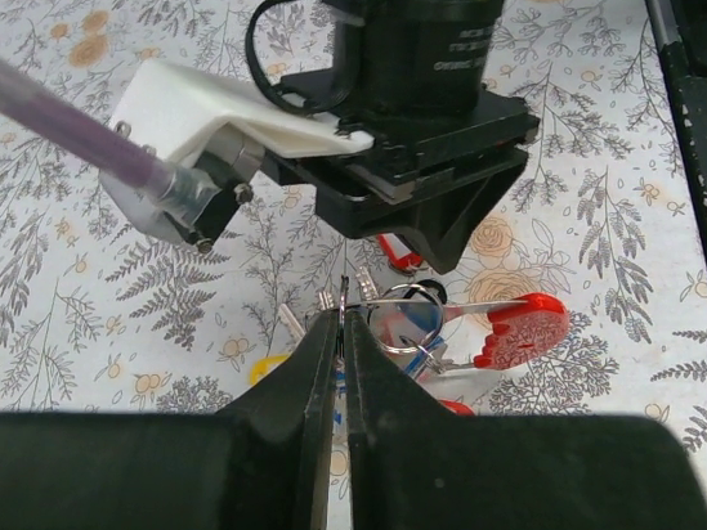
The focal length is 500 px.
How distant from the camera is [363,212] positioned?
6.43 inches

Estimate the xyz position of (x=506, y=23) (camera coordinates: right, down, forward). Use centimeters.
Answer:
(11.4, -18.0, 36.9)

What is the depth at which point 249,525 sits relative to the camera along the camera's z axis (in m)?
0.04

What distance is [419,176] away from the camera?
172 millimetres

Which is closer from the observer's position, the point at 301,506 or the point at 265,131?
the point at 301,506

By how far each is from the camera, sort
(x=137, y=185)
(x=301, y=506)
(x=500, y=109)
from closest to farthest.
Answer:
1. (x=301, y=506)
2. (x=137, y=185)
3. (x=500, y=109)

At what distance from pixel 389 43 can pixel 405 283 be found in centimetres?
16.5

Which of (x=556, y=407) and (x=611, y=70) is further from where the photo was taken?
(x=611, y=70)

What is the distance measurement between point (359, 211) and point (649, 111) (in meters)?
0.26

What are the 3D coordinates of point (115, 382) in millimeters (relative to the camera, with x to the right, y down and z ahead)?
(-149, 74, 312)

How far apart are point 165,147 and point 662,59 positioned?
1.120 ft

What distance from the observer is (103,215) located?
0.37 m

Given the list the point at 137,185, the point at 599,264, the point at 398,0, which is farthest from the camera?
the point at 599,264

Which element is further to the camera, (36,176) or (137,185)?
(36,176)

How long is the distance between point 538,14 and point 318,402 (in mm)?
380

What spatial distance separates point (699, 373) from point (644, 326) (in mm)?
33

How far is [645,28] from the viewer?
0.34 meters

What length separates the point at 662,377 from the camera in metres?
0.25

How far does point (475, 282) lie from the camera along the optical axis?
0.29m

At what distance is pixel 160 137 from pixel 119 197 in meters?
0.02

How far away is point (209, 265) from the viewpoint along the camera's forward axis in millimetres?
334

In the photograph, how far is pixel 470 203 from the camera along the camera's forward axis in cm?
21.9

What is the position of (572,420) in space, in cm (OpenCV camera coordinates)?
(1.5, 1.1, 3.5)
